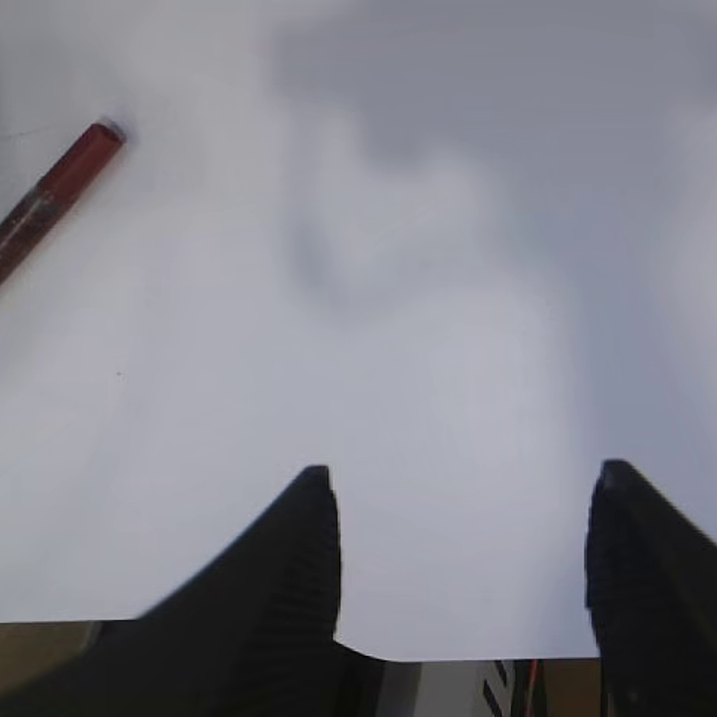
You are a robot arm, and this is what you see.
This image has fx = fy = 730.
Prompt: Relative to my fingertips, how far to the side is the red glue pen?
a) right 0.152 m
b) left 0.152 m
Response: b

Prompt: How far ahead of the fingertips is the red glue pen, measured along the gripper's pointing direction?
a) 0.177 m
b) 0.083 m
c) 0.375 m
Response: a

